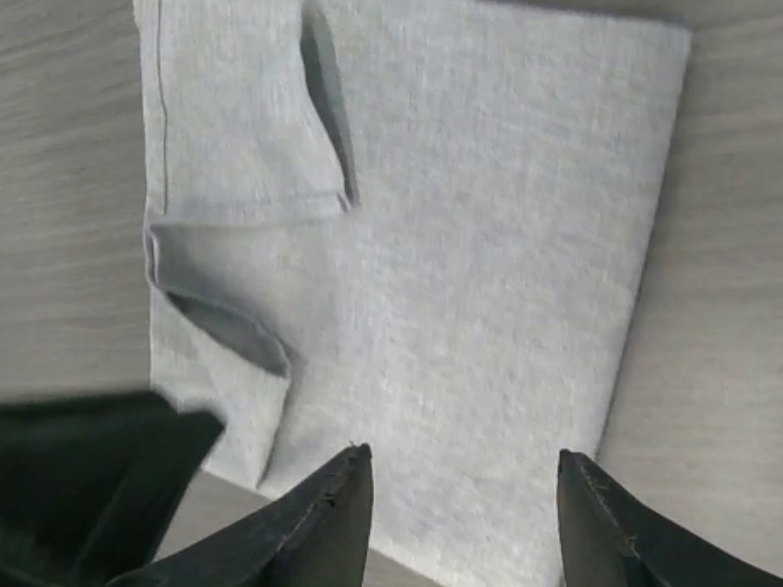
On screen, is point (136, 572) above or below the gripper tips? In the picture, point (136, 572) is below the gripper tips.
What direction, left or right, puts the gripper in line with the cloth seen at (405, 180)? That's left.
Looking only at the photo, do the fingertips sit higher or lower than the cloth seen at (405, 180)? In the photo, the fingertips appear lower than the cloth seen at (405, 180).
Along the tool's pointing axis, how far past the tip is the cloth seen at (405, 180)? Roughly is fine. Something like 16 centimetres.
